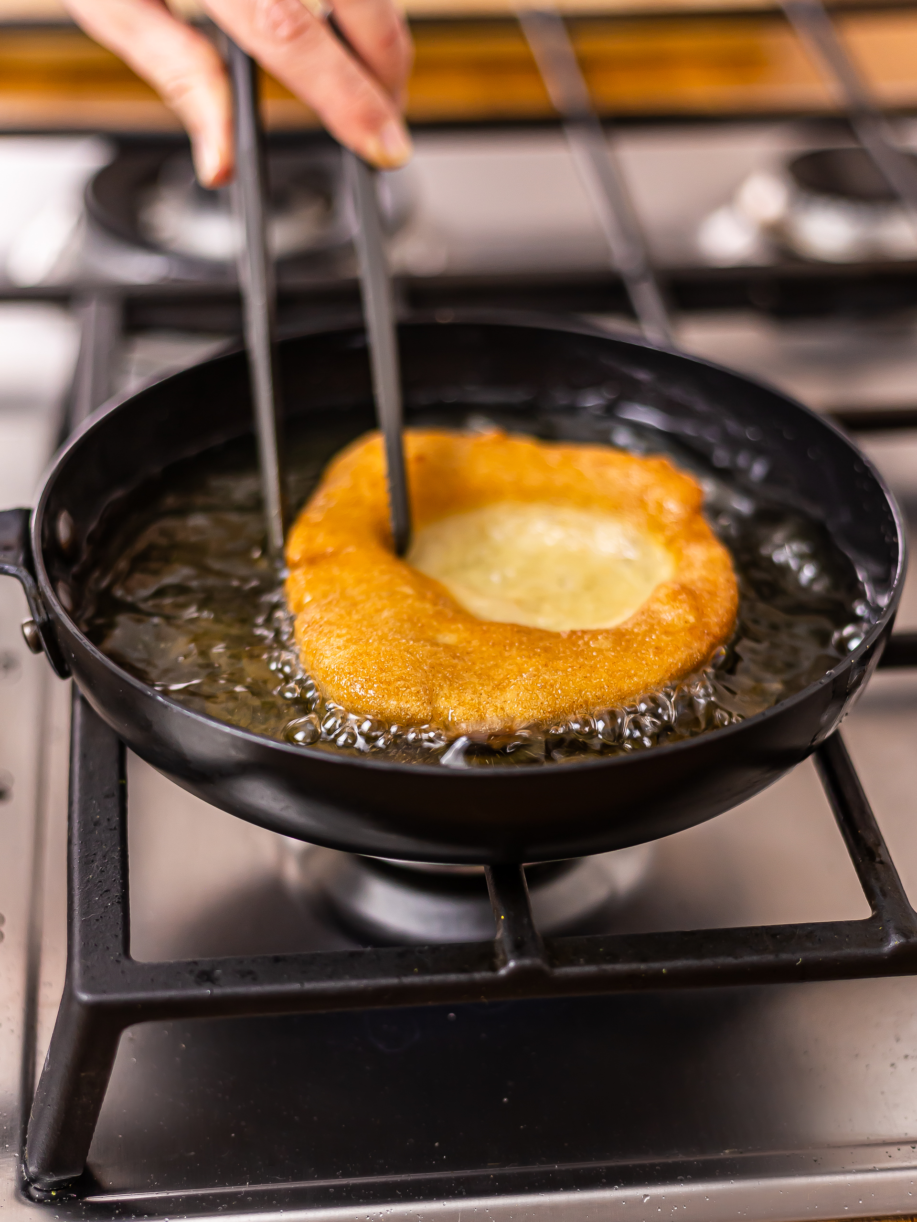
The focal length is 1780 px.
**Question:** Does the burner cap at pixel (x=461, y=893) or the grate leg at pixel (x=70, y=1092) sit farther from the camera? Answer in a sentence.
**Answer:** As for the burner cap at pixel (x=461, y=893) and the grate leg at pixel (x=70, y=1092), the farther away is the burner cap.

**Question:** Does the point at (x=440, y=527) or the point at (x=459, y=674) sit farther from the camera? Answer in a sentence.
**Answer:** As for the point at (x=440, y=527) and the point at (x=459, y=674), the farther away is the point at (x=440, y=527).

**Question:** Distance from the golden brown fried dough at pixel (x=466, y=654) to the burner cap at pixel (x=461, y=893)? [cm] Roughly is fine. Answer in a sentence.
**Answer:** The 3D distance between the burner cap at pixel (x=461, y=893) and the golden brown fried dough at pixel (x=466, y=654) comes to 7 cm.

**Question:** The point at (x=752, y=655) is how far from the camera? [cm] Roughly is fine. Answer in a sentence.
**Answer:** The camera sees the point at (x=752, y=655) at a depth of 48 cm.

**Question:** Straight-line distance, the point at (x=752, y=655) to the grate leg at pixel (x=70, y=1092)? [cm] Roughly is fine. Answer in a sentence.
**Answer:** The Euclidean distance from the point at (x=752, y=655) to the grate leg at pixel (x=70, y=1092) measures 21 cm.

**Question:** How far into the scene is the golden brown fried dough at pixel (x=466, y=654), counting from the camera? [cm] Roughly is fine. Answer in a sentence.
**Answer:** The camera sees the golden brown fried dough at pixel (x=466, y=654) at a depth of 45 cm.

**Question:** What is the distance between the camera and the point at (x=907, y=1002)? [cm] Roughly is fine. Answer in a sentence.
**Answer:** The picture puts the point at (x=907, y=1002) at a depth of 46 cm.

